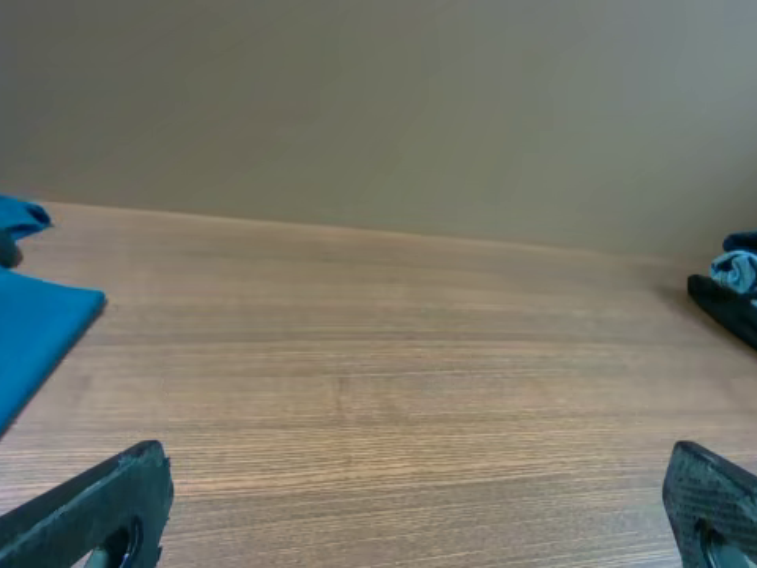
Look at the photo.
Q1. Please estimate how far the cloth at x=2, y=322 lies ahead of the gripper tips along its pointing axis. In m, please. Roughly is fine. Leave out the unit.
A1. 0.23

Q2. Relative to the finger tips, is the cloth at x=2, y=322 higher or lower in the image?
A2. higher

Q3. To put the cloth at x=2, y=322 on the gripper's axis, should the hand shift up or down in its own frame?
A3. down

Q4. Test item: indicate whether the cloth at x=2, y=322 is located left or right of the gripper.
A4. left

